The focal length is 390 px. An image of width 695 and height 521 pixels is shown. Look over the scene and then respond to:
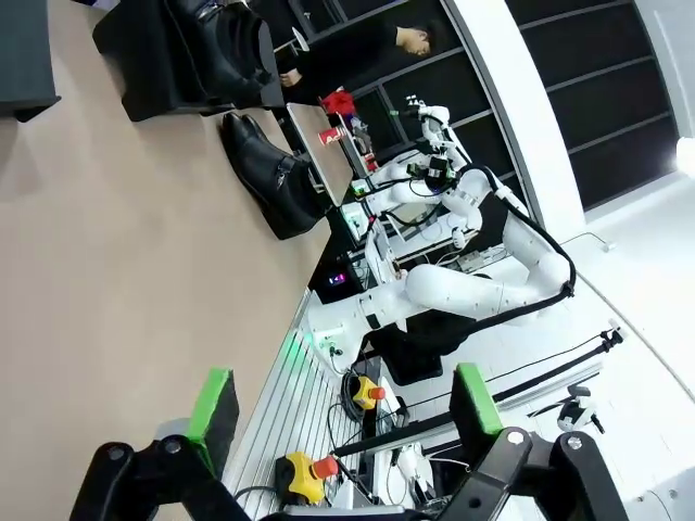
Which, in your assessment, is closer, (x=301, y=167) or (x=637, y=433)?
(x=301, y=167)

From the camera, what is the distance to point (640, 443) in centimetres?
186.8

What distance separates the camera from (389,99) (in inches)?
171.93

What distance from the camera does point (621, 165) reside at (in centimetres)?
384.1

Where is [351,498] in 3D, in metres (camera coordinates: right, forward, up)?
(0.010, 0.750, -0.502)

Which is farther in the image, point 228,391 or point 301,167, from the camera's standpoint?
point 301,167

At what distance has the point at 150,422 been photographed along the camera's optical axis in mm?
300

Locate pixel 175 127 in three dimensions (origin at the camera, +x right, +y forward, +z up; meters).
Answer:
(-0.258, 0.531, 0.210)

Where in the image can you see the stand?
(148, 60)

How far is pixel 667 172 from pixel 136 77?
5.526 m

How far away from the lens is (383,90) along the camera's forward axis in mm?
4319

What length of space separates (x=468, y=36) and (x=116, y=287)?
4.600m

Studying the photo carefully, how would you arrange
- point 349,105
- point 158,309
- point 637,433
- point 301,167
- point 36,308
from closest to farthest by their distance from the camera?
point 36,308, point 158,309, point 301,167, point 637,433, point 349,105

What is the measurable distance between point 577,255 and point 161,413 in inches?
174.81

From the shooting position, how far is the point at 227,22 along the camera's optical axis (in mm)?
422

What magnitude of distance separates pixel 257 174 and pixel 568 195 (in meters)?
4.434

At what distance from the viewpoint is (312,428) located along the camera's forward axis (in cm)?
85.6

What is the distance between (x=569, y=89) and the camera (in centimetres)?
366.0
